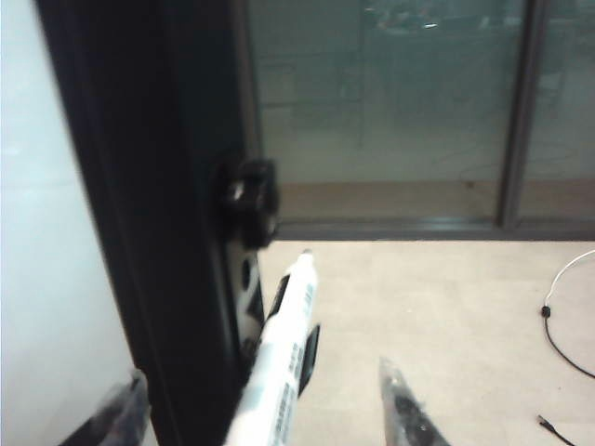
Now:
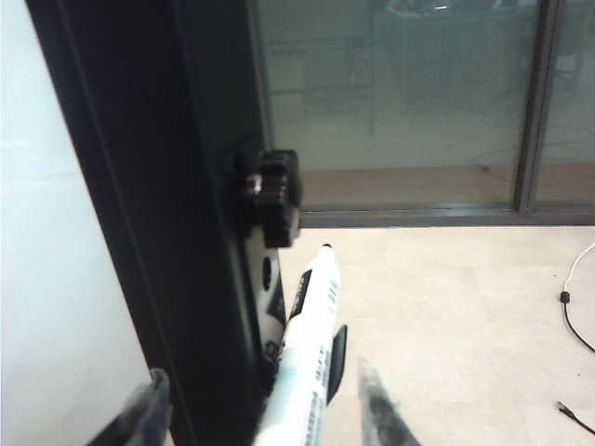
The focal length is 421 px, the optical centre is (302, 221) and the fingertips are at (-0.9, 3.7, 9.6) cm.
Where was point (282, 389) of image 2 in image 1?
[258, 380]
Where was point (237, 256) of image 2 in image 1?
[218, 257]
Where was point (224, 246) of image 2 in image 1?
[206, 246]
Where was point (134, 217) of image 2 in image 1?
[127, 221]
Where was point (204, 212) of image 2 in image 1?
[189, 216]
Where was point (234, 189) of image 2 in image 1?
[217, 195]
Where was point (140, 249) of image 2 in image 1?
[132, 250]
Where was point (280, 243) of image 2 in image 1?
[256, 245]
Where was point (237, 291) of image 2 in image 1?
[218, 289]
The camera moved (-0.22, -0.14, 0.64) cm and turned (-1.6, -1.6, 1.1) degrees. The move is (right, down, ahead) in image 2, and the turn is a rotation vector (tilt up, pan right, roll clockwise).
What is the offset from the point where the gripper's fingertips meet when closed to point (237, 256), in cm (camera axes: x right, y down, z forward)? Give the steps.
Match in image 1: (218, 257)
Lens distortion: small
Corrected for the turn = (218, 257) rotated by (1.6, 1.6, -1.1) degrees = (231, 247)
Disparity in y = 247 − 256 = -9 px, too small to triangulate
Depth by eye ≈ 8.9 cm
Right of the camera = (x − centre x) × depth ÷ focal length = (237 − 302) × 8.9 ÷ 421 = -1.4 cm
Down from the camera = (y − centre y) × depth ÷ focal length = (256 − 221) × 8.9 ÷ 421 = 0.7 cm
Offset = (right, down, depth) − fingertips = (-1.4, 0.7, 8.9) − (-0.9, 3.7, 9.6) = (-0.5, -3.0, -0.7) cm
Would the fingertips close on that exact spot? no
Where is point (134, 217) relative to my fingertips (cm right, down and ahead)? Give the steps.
Match in image 1: (127, 221)
Lens distortion: small
Corrected for the turn = (127, 221) rotated by (1.6, 1.6, -1.1) degrees = (141, 213)
Disparity in x = 141 − 134 = 7 px, too small to triangulate
Depth by eye ≈ 8.4 cm
Right of the camera = (x − centre x) × depth ÷ focal length = (134 − 302) × 8.4 ÷ 421 = -3.4 cm
Down from the camera = (y − centre y) × depth ÷ focal length = (217 − 221) × 8.4 ÷ 421 = -0.1 cm
Offset = (right, down, depth) − fingertips = (-3.4, -0.1, 8.4) − (-0.9, 3.7, 9.6) = (-2.5, -3.8, -1.2) cm
Would the fingertips close on that exact spot? no
